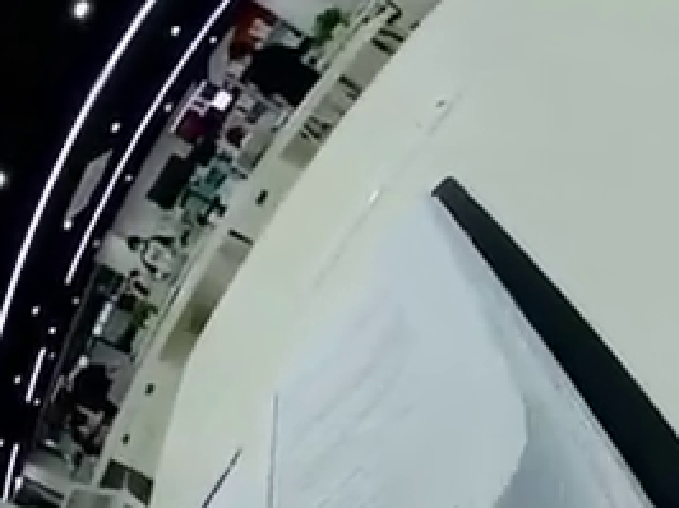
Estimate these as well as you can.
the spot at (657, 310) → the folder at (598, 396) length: 0.033 m
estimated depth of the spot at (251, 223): 2.454 m
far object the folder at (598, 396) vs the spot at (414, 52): the spot at (414, 52)
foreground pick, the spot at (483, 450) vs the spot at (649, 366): the spot at (649, 366)
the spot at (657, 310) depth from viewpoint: 0.144 m
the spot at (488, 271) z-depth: 0.235 m
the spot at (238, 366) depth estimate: 0.632 m
